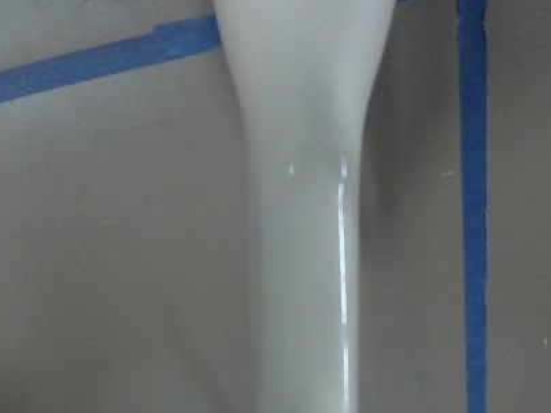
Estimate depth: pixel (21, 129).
207 millimeters.
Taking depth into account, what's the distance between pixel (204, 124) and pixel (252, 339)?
105 millimeters.
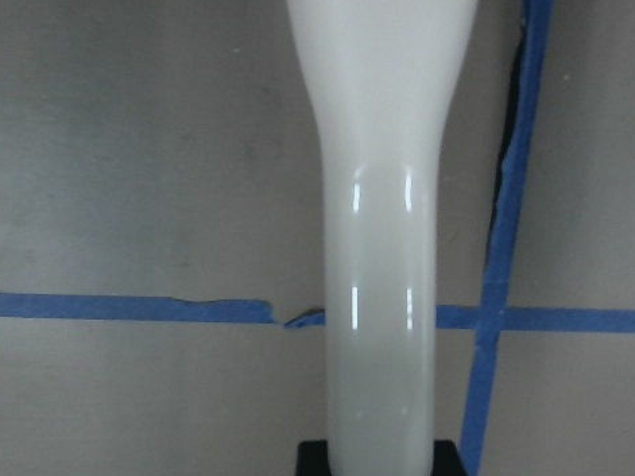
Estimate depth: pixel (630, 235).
224 millimeters.
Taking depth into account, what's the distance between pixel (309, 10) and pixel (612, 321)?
182 millimeters.
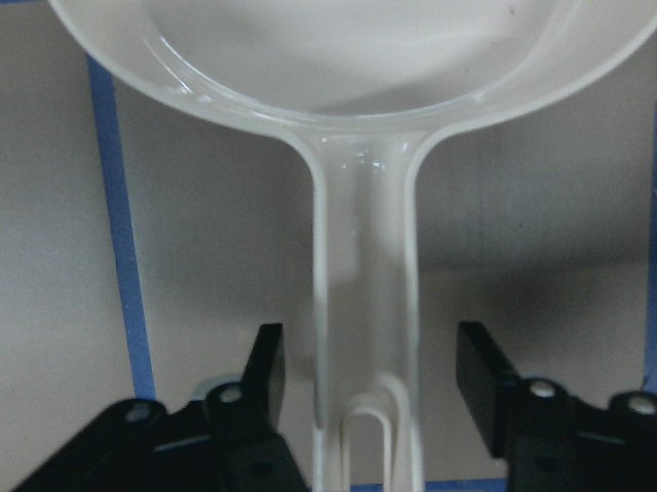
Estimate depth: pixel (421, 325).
221 millimeters.
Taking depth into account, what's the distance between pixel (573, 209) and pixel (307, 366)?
139 millimeters.
